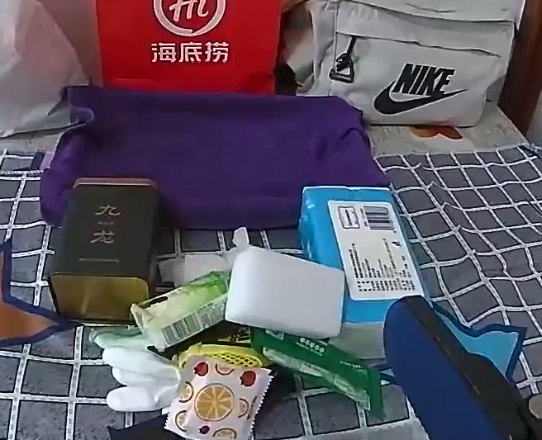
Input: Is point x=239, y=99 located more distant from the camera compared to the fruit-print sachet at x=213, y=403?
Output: Yes
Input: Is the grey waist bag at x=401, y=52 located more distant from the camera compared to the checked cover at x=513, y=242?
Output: Yes
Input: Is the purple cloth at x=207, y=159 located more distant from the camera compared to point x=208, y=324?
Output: Yes
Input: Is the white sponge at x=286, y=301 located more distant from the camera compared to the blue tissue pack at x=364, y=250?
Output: No
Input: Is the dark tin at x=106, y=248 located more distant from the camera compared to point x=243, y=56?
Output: No
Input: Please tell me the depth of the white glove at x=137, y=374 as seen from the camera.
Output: ~34.9 centimeters
